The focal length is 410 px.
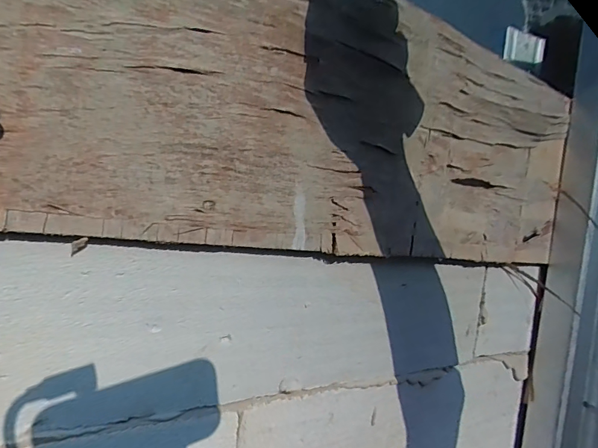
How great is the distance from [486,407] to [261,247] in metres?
0.38

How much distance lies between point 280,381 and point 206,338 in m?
0.07

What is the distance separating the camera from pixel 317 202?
0.965 feet

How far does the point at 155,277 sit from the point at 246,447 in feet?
0.48

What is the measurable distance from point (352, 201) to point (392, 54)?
0.12 meters

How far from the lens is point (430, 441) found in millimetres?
420

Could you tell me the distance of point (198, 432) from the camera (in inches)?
10.79

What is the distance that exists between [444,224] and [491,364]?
207mm

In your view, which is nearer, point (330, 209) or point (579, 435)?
point (330, 209)

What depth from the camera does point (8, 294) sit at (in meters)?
0.21

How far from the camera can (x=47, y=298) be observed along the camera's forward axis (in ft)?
0.72

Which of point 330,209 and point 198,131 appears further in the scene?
point 330,209

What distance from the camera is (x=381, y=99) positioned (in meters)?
0.31

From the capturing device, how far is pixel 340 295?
1.096 feet

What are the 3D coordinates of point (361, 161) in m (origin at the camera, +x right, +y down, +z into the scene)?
(0.047, -0.047, 0.307)

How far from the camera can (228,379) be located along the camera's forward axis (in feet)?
0.94

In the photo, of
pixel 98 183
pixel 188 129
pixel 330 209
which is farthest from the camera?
pixel 330 209

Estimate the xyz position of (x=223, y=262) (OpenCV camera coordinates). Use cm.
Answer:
(-5.0, 2.6, 27.4)

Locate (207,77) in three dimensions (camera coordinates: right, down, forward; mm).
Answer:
(-53, -85, 239)

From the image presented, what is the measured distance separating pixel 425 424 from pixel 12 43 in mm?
442

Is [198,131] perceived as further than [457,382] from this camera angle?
No

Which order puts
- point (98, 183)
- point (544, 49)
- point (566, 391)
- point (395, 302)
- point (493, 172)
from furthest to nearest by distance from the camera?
point (544, 49)
point (566, 391)
point (493, 172)
point (395, 302)
point (98, 183)

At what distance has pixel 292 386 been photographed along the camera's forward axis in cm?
31.2
